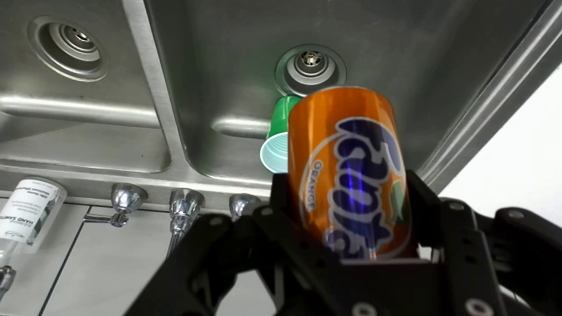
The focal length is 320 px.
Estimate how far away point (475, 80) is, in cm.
36.6
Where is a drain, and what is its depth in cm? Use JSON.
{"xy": [310, 67], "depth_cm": 54.4}
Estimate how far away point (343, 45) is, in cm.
46.5
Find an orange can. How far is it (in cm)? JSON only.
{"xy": [347, 170], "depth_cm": 13.1}
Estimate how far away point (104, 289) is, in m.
0.539
